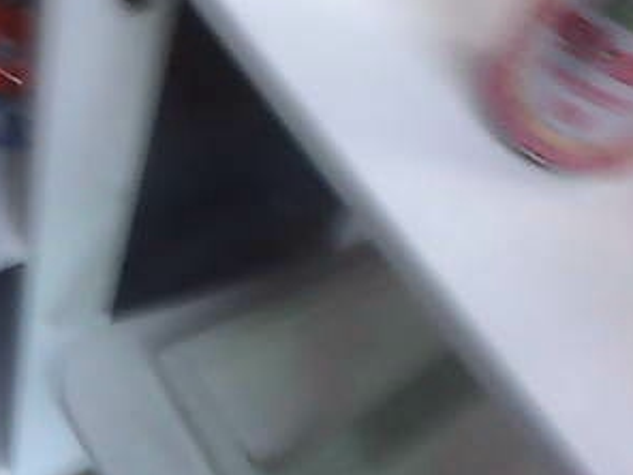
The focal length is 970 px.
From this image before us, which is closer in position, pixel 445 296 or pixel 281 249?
pixel 445 296

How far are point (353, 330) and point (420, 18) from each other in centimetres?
41.3

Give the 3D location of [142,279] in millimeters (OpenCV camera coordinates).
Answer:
(-133, 32, 732)

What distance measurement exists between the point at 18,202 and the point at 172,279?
0.148 meters

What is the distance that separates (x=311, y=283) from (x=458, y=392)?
18.9 cm

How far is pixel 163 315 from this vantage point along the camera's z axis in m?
0.748

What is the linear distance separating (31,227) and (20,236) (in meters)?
0.060

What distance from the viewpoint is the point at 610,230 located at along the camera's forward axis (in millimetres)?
351

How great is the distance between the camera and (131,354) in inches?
28.51

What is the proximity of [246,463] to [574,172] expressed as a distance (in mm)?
398

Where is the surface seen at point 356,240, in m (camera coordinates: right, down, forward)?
(0.035, 0.003, 0.877)

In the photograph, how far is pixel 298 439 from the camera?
70.9 centimetres

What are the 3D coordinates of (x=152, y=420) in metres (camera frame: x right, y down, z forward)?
(-0.118, 0.132, 0.699)

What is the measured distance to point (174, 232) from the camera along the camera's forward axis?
700 mm

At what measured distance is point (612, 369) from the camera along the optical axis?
0.317 metres

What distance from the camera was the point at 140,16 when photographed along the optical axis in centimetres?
46.9

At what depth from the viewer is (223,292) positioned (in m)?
0.775

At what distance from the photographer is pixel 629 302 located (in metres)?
0.334

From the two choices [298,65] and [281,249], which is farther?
[281,249]

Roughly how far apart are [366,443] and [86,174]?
0.259m

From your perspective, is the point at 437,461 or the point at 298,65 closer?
the point at 298,65
